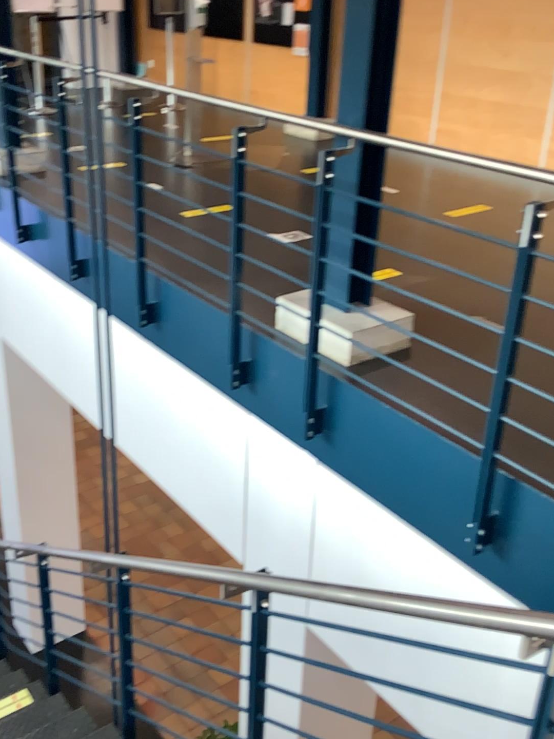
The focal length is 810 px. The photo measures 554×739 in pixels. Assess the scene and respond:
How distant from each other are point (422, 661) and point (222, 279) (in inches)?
69.4

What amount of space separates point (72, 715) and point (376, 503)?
1.69 m

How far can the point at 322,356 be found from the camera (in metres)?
3.32

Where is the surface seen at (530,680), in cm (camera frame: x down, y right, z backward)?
(102, 83, -276)

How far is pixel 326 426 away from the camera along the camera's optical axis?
3.37m

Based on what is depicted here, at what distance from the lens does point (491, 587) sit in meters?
2.92

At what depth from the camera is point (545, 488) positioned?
260 centimetres

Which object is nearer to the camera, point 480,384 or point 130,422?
point 480,384

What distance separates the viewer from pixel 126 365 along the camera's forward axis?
462cm

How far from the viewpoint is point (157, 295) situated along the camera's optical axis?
4.29m

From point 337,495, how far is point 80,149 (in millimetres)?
1765

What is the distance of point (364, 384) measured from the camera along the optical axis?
3264mm

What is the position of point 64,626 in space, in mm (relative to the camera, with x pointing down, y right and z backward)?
(1213, -1004, -3850)

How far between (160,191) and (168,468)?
164cm

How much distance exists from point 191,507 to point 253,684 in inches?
83.8

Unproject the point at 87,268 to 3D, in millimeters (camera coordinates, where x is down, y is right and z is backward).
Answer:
(-355, -666, -2822)

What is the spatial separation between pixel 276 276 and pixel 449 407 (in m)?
0.85

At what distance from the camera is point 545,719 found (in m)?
1.64

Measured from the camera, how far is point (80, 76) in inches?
99.3
